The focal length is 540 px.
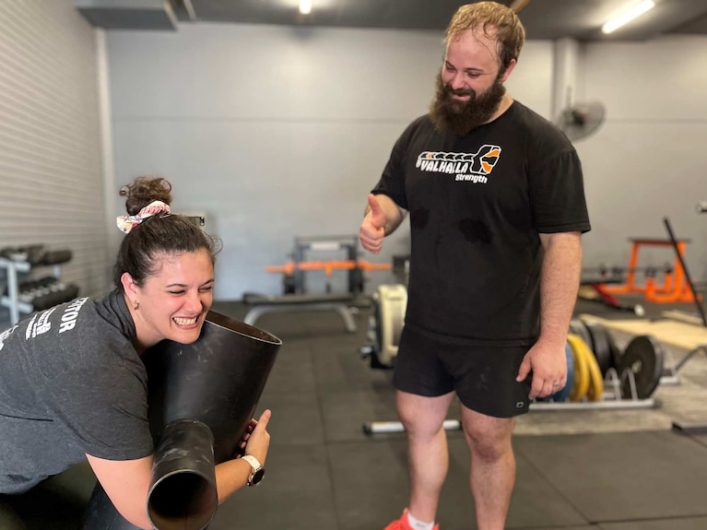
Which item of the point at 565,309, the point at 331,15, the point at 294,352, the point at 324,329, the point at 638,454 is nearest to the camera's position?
the point at 565,309

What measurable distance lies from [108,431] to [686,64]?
844cm

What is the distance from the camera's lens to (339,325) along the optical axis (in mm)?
5121

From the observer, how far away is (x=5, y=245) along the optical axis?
3.68 m

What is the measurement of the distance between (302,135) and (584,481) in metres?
5.32

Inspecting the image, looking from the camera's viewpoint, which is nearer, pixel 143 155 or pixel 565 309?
pixel 565 309

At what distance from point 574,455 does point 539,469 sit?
230 millimetres

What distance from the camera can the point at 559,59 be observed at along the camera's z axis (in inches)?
269

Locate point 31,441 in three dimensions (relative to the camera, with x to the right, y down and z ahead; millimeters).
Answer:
(-606, 332, 1006)

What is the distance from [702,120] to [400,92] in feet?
13.7

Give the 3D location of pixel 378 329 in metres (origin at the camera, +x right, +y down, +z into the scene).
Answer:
(0.15, 0.40, 3.29)

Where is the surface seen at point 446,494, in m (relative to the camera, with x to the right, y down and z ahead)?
(0.35, 0.85, 1.99)

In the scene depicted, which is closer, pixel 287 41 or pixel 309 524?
pixel 309 524

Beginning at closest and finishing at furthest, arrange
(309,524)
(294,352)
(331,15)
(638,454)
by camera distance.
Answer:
(309,524), (638,454), (294,352), (331,15)

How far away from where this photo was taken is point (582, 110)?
5.22m

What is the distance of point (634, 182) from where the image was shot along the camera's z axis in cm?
719

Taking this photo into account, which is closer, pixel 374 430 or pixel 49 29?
pixel 374 430

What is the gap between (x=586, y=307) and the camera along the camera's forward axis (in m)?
5.87

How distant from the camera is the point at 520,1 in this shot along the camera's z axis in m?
5.15

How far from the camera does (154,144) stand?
6302 millimetres

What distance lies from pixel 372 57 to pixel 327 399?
4878 mm

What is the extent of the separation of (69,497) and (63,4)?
17.0 feet

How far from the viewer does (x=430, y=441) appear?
1.54m
